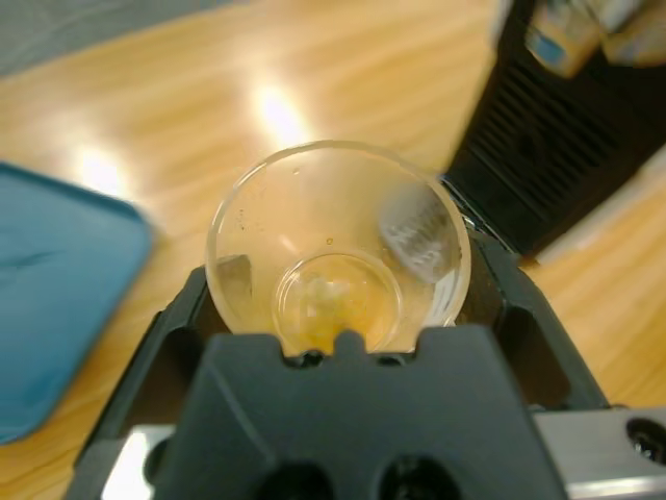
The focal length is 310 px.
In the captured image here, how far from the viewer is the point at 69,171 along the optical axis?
0.248m

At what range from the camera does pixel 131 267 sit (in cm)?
21.2

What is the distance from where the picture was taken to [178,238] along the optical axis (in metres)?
0.228

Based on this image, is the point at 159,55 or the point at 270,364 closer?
the point at 270,364

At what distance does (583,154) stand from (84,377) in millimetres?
297

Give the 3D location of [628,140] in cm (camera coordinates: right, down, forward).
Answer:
(11.8, -5.3, 12.4)

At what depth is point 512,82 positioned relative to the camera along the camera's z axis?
15.1 centimetres

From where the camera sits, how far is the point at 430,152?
0.896 feet

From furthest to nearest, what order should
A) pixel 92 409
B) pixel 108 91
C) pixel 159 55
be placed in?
1. pixel 159 55
2. pixel 108 91
3. pixel 92 409

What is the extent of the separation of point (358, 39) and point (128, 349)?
366mm

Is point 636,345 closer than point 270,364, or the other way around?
point 270,364

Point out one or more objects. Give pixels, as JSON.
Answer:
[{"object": "little coffee", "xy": [336, 302]}]

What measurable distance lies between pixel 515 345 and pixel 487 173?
148 mm

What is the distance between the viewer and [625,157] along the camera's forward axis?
0.128 m

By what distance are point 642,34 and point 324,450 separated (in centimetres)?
14.8

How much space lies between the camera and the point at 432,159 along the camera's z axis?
0.270 meters

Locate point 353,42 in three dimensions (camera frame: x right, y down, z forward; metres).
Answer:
(0.014, -0.246, 0.333)

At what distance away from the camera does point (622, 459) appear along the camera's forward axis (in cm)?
4.3
